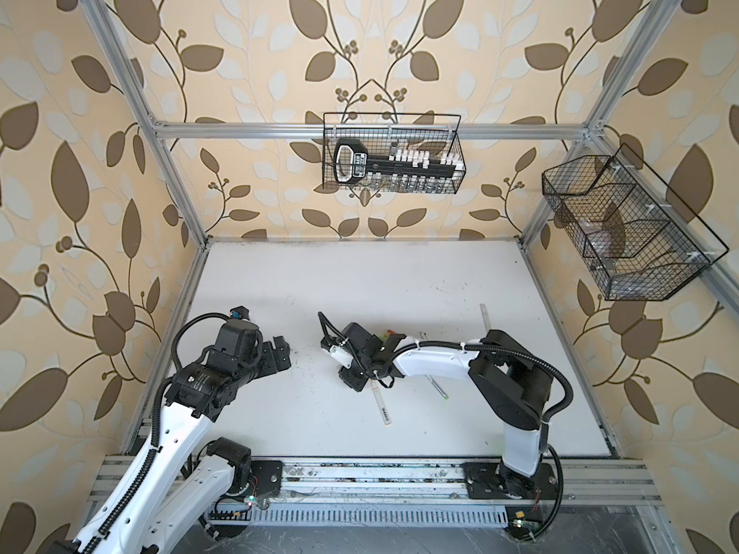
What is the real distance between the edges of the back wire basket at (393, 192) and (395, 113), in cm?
23.2
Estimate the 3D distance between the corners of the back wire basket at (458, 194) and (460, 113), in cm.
21.5
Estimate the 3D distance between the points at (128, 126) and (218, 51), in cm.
30.6
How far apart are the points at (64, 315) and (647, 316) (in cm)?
124.2
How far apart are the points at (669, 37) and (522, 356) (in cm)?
81.5
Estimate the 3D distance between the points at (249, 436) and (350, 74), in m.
0.934
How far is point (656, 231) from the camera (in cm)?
70.5
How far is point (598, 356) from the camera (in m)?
0.923
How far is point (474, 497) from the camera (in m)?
0.724
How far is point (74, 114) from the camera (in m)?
0.710
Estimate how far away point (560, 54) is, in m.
0.811
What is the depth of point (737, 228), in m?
0.594
